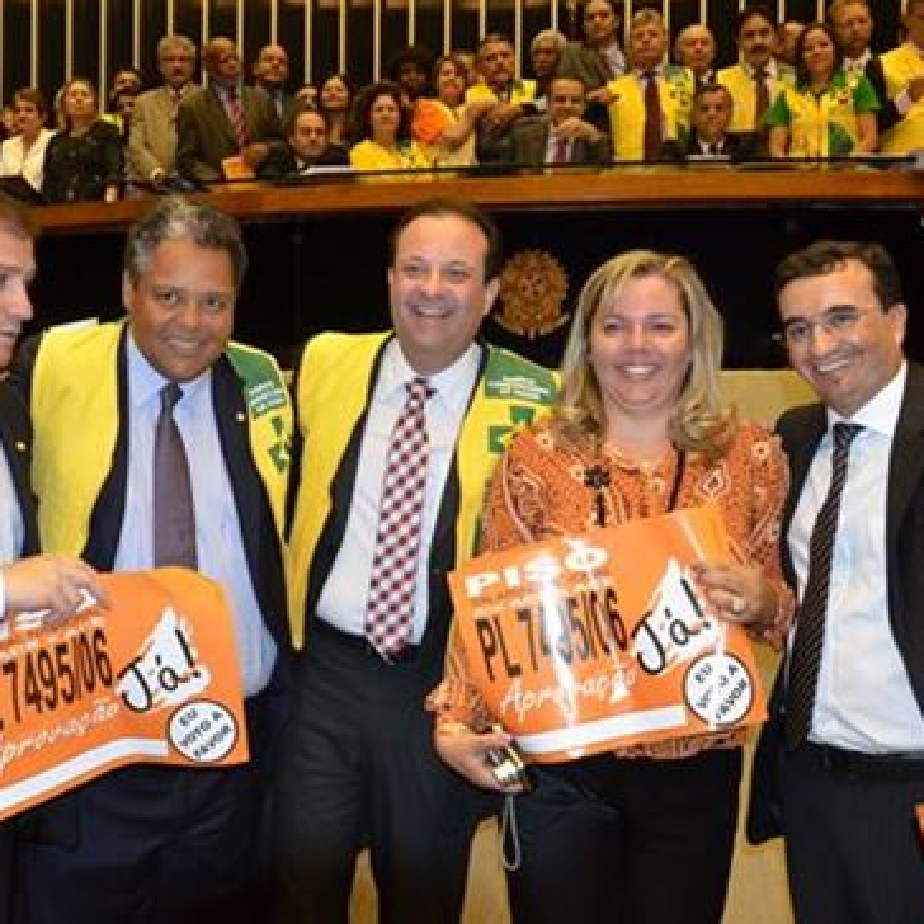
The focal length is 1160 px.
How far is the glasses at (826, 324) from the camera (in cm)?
172.3
